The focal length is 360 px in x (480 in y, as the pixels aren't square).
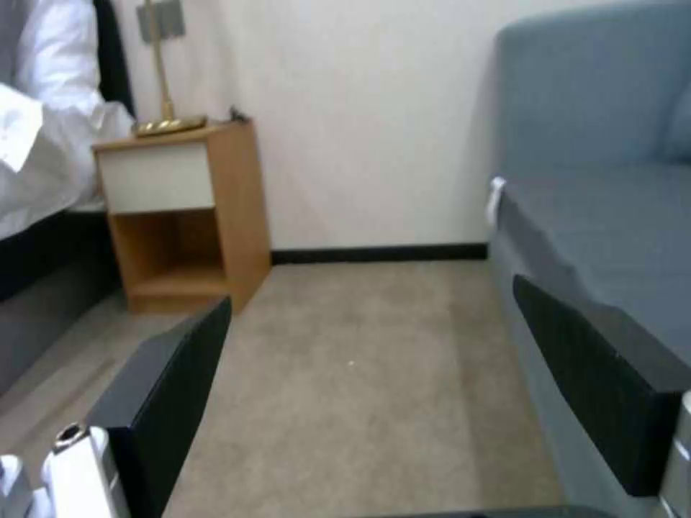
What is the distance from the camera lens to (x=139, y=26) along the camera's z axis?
4.150 feet

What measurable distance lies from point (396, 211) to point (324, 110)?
369mm

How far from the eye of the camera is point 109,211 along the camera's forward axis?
3.613 ft

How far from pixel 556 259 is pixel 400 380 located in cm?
42.8

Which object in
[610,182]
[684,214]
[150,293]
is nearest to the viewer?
[684,214]

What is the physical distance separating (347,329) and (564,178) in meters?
0.606

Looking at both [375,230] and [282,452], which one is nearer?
[282,452]

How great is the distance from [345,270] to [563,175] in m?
0.742

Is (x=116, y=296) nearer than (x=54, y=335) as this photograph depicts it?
No

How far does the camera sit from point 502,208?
0.788 metres

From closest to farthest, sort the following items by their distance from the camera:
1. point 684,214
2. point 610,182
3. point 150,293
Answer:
1. point 684,214
2. point 610,182
3. point 150,293

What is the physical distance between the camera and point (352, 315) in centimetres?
106.7

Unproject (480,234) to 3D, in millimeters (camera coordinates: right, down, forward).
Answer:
(477, -55, 1253)

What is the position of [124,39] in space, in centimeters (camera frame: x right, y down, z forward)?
(-81.0, -59.4, 128.8)

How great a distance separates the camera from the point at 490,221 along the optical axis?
2.845ft

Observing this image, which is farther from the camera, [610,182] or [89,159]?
[89,159]

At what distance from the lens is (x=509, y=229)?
73.0 centimetres

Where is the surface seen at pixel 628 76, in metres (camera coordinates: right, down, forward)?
(0.715, -0.340, 0.888)

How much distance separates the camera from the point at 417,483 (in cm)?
61.3

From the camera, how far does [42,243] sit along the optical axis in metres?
0.977

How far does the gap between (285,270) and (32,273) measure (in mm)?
746

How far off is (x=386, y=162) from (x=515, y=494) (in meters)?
0.867

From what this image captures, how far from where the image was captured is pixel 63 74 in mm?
1124
